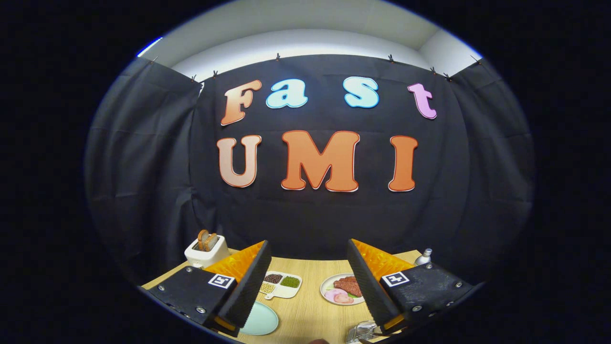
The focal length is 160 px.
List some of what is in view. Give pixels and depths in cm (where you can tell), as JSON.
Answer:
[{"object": "small bottle", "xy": [424, 256], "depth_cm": 35.9}, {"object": "pale green plate", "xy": [260, 319]}, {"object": "wooden table", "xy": [310, 311]}, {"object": "white toaster", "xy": [205, 253], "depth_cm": 38.4}]

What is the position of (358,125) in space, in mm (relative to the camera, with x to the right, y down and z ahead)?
(200, -250, 590)

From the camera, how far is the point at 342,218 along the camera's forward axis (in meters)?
0.655

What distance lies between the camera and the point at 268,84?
24.74 inches

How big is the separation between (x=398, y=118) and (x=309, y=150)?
43.1 centimetres

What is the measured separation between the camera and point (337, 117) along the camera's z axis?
0.599 metres

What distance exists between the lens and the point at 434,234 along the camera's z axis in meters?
0.592

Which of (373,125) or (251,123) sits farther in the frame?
(251,123)

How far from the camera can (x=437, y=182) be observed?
1.848 ft

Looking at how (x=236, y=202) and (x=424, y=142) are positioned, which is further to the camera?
(x=236, y=202)

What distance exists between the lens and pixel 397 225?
0.623m

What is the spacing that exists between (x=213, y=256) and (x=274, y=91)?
83.5 centimetres

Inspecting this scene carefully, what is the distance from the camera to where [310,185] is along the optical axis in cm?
65.6

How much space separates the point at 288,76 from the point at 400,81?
562 millimetres

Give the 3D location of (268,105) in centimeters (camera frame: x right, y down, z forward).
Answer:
(-19.2, -38.9, 63.8)

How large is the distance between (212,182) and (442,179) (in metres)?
1.196

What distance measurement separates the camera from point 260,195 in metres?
0.701
